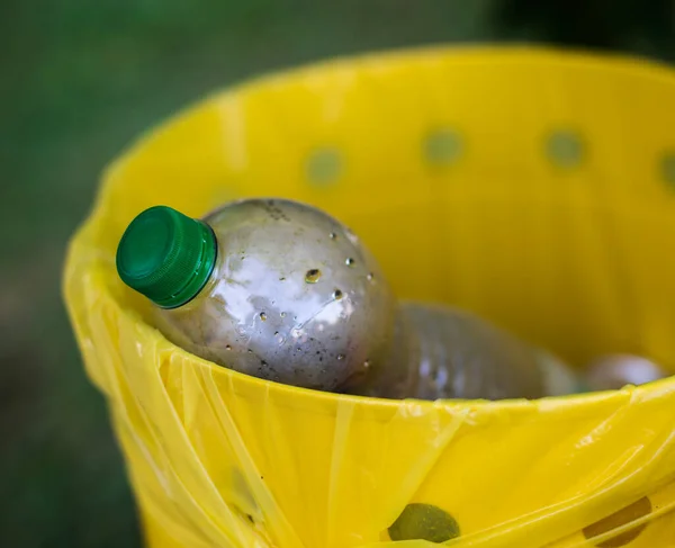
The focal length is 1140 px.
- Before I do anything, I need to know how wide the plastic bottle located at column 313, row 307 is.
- Approx. 5.3 cm.
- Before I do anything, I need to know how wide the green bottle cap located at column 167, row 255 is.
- Approx. 2.9 cm.
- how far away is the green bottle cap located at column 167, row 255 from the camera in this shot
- Approx. 33.5 cm.
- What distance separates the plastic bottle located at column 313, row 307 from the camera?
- Approx. 36.4 cm.
